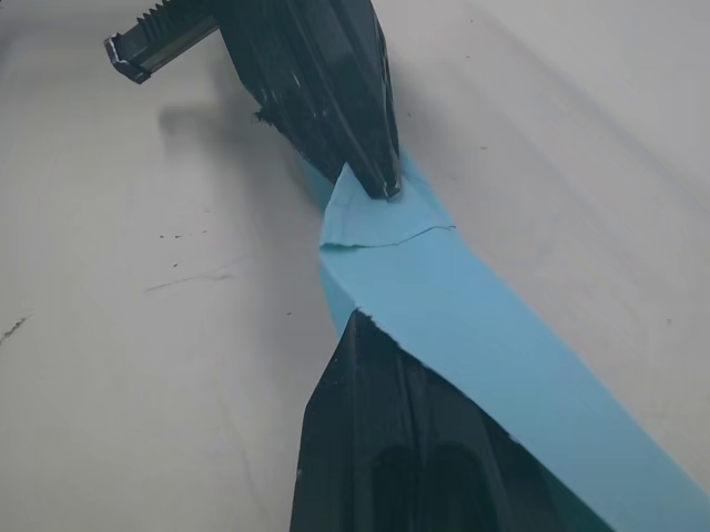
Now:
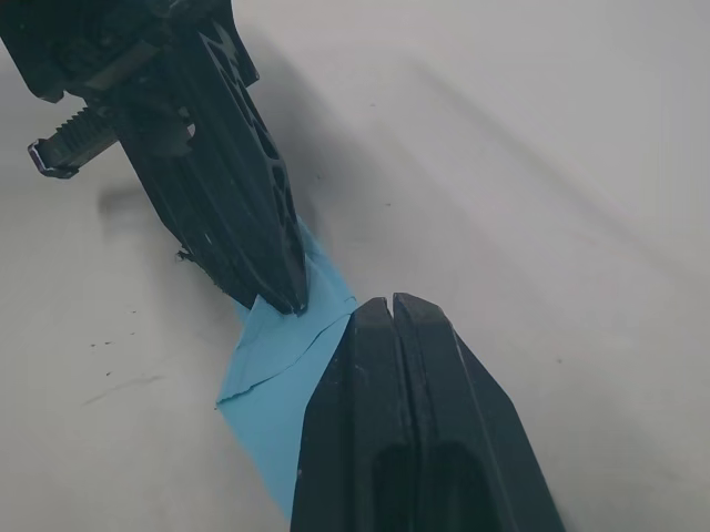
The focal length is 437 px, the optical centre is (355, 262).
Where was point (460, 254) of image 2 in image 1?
[552, 205]
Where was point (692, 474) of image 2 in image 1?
out of view
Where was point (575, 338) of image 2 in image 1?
[667, 299]
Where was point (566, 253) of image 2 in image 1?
[660, 220]
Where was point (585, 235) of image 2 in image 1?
[681, 207]
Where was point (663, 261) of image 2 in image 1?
out of view
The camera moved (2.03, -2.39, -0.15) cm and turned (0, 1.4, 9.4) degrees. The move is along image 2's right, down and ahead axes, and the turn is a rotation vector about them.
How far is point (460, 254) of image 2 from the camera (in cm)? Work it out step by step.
Match in image 1: (552, 205)
Lens distortion: small
With the camera's turn undone = (552, 205) rotated by (0, -1.4, -9.4) degrees = (528, 175)
Shift in y = 175 - 254 = -79 px
Pixels from centre = 175 - 262 = -87 px
Depth = (focal length * move down - pixels from centre * move ahead) / shift = (437 * (-2.39) - (-87) * (-0.15)) / (-79) = (-1044.43 - 13.05) / (-79) = -1057.48 / (-79) = 13.4 cm
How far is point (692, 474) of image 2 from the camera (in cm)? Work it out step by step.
Match in image 1: out of view, so can't triangulate
Estimated depth: about 9.5 cm
